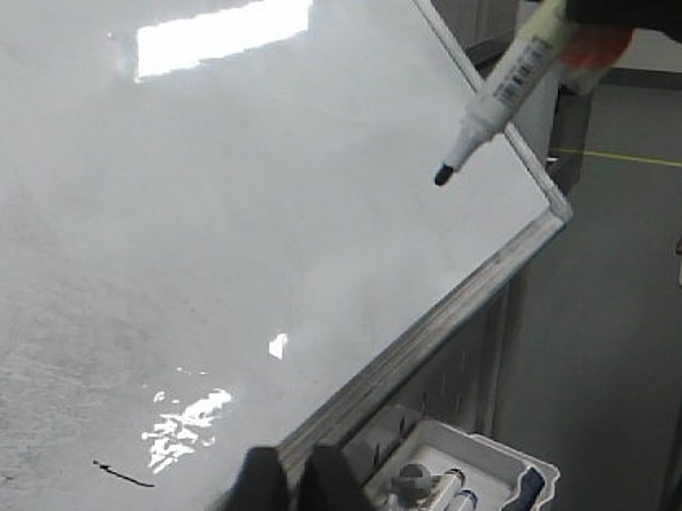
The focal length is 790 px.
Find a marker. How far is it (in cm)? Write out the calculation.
Position in the image: (544, 36)
Edges: (496, 66), (530, 91)
Span in the image = √((530 - 496)² + (91 - 66)²) = 42 px
Real span ≈ 1.4 cm
Distance = focal length × real span / span in the image = 790 × 1.4 / 42 = 26.3 cm
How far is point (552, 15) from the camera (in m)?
0.261
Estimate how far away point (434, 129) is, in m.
0.554
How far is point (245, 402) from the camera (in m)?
0.346
